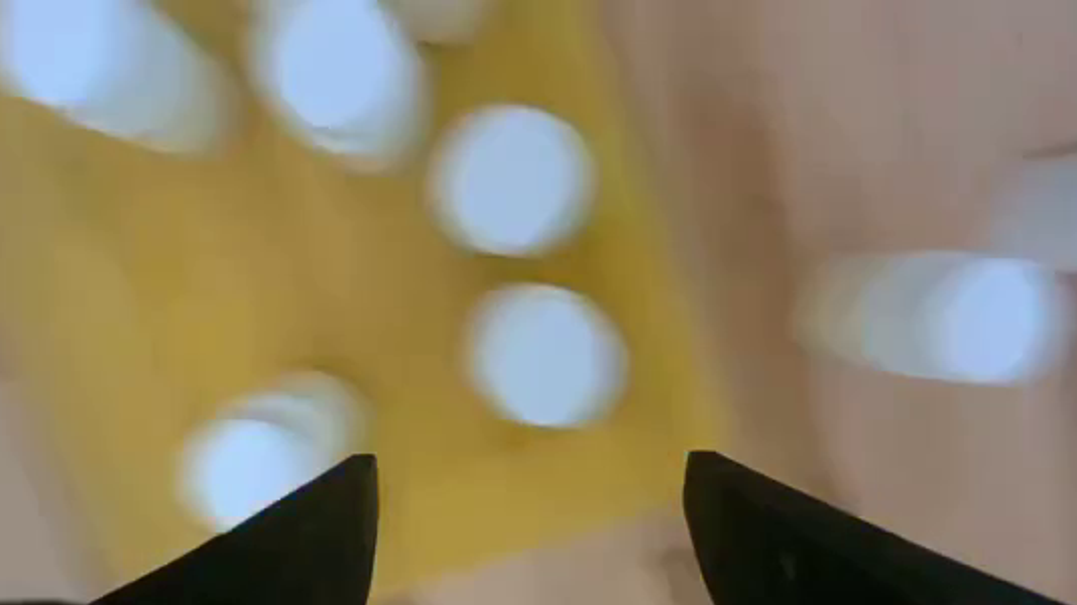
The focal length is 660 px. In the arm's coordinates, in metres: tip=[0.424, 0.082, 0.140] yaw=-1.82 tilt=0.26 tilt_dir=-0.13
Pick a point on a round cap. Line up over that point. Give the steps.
Round cap: pixel (547, 355)
Where the gripper would land: (525, 417)
Error right in the image ~ 0.005 m
Error up in the image ~ 0.017 m
Image right, in the arm's axes = (cos(yaw), sin(yaw)) = (cos(-1.82), sin(-1.82)) = (-0.247, -0.969)
Image up, in the arm's axes = (-sin(yaw), cos(yaw)) = (0.969, -0.247)
Move = error right * image right + error up * image up = 0.005 * (-0.247, -0.969) + 0.017 * (0.969, -0.247) = (0.015, -0.009) m
New position = tip + move = (0.424, 0.082) + (0.015, -0.009) = (0.439, 0.073) m
Length of the move = sqrt(0.015**2 + (-0.009)**2) = 0.017 m
Lined up to begin with (within 0.02 m)? 0.017 < 0.02, so yes
